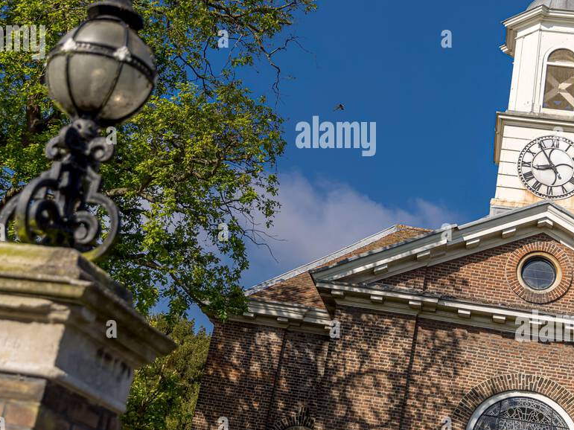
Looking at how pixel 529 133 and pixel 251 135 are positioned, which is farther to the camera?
pixel 529 133

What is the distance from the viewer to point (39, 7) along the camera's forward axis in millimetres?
15978

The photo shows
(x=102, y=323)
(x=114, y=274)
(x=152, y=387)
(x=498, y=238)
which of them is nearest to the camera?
(x=102, y=323)

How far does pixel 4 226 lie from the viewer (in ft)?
14.3

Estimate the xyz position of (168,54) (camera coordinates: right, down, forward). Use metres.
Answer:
(-2.39, -3.24, 18.08)

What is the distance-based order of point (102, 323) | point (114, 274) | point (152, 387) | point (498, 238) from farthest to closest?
point (152, 387)
point (498, 238)
point (114, 274)
point (102, 323)

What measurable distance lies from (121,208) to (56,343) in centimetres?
1363

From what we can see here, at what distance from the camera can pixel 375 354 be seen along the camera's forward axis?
19.3 metres

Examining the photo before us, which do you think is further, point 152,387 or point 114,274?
point 152,387

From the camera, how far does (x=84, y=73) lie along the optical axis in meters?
4.21

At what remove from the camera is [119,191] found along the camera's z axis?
53.3 feet

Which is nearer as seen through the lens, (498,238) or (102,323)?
(102,323)

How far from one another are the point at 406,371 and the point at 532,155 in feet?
29.5

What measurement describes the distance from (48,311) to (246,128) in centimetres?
1426

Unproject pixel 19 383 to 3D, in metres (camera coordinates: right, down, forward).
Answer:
(-1.01, 0.63, 3.47)

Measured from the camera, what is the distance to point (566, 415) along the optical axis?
18.4 meters

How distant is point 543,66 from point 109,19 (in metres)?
23.6

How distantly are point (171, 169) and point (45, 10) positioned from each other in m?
3.62

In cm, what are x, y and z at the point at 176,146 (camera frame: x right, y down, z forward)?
(-211, -132, 1724)

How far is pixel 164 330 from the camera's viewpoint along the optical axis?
1472 inches

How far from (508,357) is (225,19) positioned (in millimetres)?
9281

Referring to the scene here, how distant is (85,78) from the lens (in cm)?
421

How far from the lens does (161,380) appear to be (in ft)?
69.3
